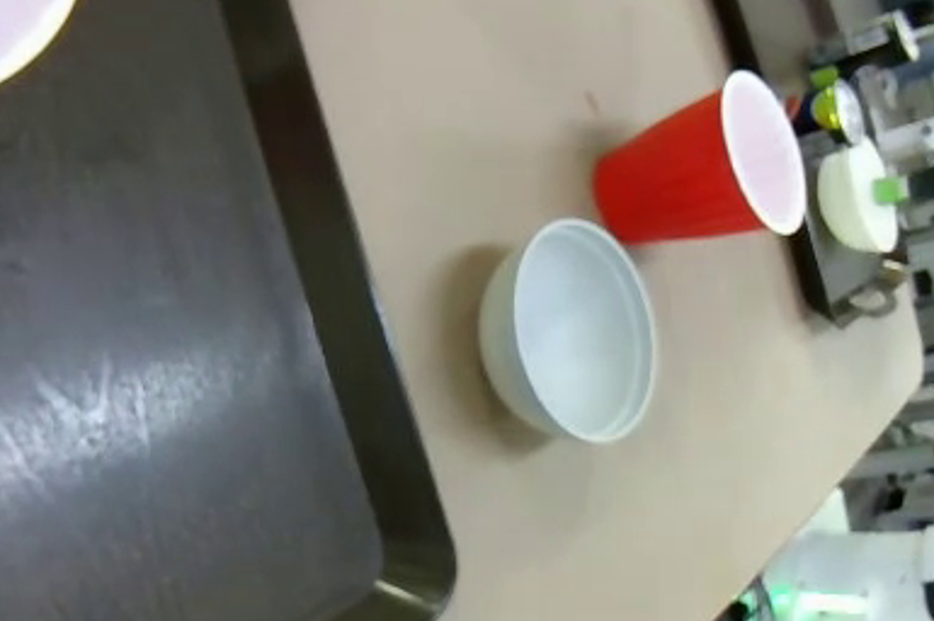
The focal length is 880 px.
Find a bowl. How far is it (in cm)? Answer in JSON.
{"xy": [566, 328], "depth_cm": 47.4}
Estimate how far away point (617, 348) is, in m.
0.48
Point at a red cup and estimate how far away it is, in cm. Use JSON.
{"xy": [716, 171], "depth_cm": 45.1}
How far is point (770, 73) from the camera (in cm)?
72.4
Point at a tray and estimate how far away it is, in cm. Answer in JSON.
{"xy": [54, 433], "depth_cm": 29.7}
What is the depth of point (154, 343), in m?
0.33
